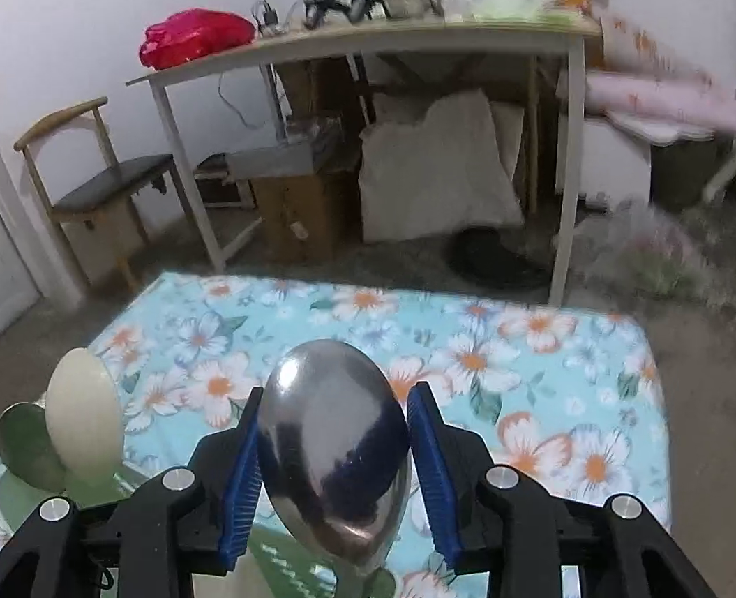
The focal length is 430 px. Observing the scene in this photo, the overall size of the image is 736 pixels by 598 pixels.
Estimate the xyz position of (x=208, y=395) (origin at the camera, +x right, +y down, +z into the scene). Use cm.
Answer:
(-12.8, 7.9, 32.5)

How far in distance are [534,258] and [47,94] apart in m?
1.793

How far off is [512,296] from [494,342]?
0.882 meters

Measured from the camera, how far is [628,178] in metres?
1.331

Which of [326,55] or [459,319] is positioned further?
[326,55]

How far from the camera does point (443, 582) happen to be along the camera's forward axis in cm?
20.6

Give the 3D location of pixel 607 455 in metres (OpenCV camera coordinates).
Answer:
(0.165, 0.106, 0.246)

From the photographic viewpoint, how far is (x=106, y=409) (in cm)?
14.3

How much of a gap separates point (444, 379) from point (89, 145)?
5.430 feet

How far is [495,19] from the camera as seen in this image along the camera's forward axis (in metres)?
0.649

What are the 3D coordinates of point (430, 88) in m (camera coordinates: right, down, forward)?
(0.261, -0.833, 1.552)

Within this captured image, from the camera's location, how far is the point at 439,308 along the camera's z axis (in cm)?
37.7

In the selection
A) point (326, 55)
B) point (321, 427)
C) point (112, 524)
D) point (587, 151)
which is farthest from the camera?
point (587, 151)

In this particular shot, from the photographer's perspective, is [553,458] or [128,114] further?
[128,114]

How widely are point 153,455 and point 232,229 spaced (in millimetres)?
1491

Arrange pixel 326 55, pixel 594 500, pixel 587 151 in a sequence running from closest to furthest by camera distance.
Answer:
pixel 594 500, pixel 326 55, pixel 587 151

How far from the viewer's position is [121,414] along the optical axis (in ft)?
0.489

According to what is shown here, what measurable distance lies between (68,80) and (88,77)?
0.298 feet

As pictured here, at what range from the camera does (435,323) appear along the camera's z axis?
35.5cm

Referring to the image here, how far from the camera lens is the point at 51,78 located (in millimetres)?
1098

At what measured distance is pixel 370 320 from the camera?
367mm

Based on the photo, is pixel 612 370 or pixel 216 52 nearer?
pixel 612 370

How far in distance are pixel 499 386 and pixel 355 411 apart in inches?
8.51
